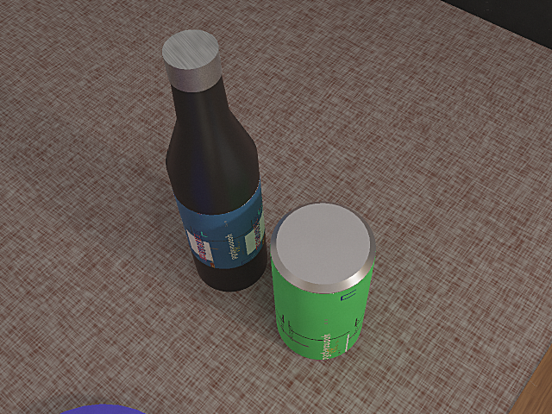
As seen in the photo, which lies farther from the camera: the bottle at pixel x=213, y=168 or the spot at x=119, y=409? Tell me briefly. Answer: The spot at x=119, y=409, by depth.
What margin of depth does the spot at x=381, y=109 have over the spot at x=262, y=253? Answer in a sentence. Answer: The spot at x=381, y=109 is 12cm farther back.
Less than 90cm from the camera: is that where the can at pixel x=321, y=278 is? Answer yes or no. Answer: yes
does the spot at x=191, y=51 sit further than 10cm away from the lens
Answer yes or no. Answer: yes
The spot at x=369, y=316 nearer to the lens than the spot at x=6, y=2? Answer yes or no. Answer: yes
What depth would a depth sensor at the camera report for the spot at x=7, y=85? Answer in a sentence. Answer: I'd say 65cm.
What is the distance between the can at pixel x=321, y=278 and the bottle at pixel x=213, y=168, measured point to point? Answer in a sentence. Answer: That's roughly 9cm.
